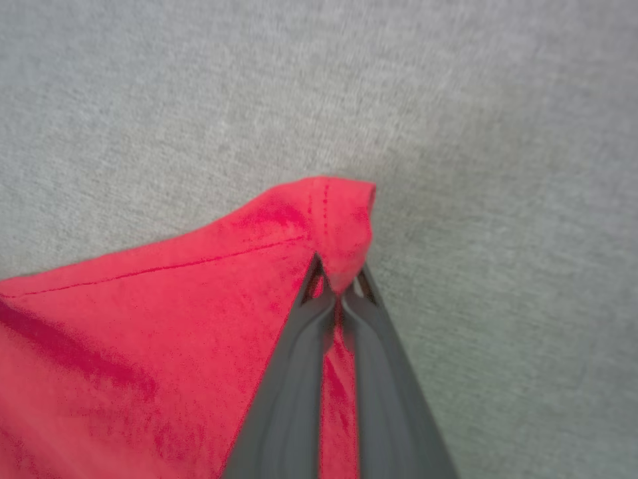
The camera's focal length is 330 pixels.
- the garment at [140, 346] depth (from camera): 14.2 centimeters.
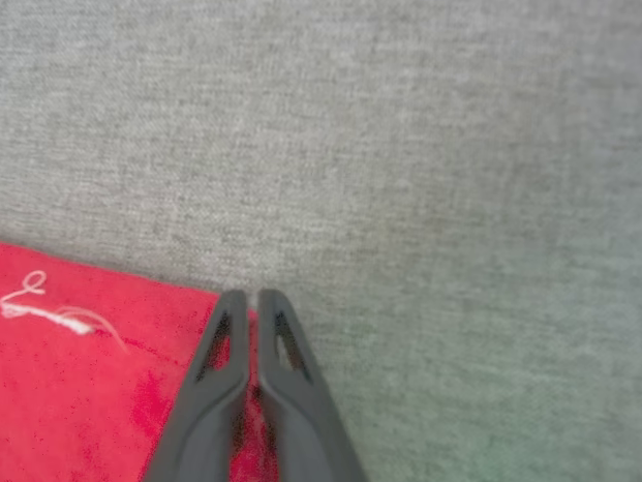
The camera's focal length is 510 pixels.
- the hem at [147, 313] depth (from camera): 10.9 centimeters.
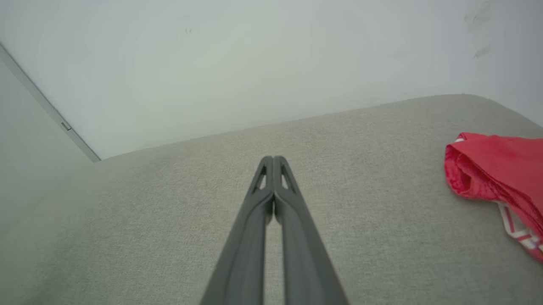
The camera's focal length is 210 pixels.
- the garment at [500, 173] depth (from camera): 20.4 centimeters.
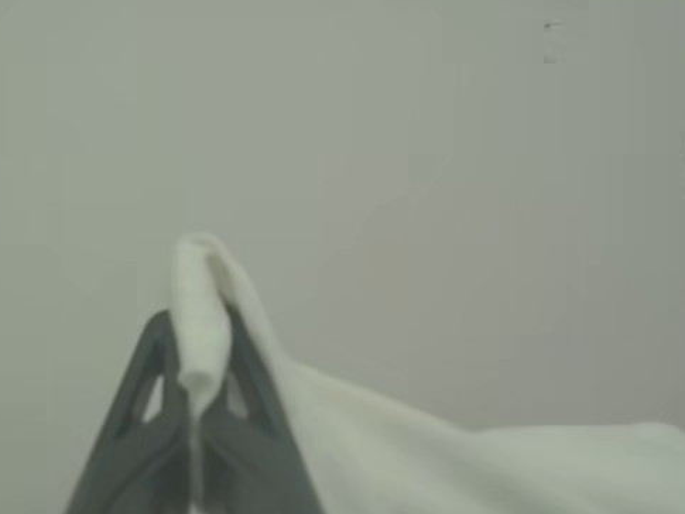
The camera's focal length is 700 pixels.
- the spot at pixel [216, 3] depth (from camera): 37.7 centimeters.
